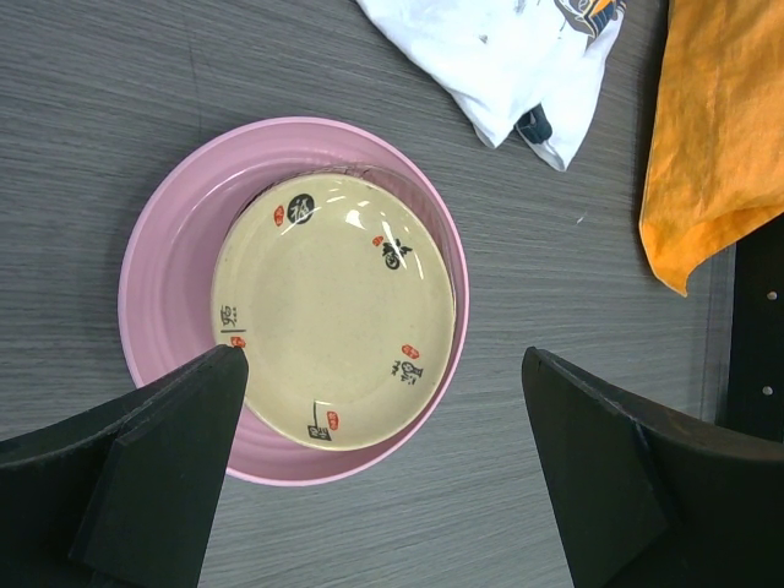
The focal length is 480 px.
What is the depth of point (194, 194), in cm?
23.7
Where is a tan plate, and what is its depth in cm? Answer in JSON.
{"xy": [333, 290], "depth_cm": 28.2}
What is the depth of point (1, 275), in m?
0.211
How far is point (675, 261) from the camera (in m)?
0.465
